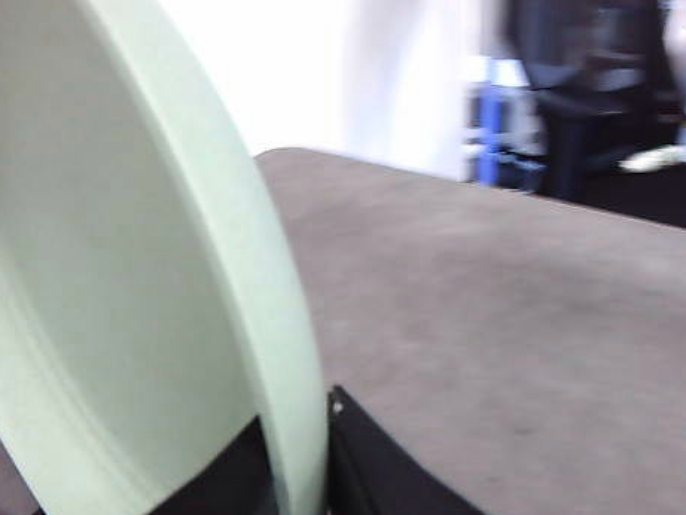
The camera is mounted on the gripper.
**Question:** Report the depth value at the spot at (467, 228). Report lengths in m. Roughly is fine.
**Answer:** Looks like 0.78 m.

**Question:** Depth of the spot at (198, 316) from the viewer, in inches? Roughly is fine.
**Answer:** 6 in.

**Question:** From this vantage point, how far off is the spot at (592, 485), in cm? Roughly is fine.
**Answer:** Roughly 46 cm from the viewpoint.

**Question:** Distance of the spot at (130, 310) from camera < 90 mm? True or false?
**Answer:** False

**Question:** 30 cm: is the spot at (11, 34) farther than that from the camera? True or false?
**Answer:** False

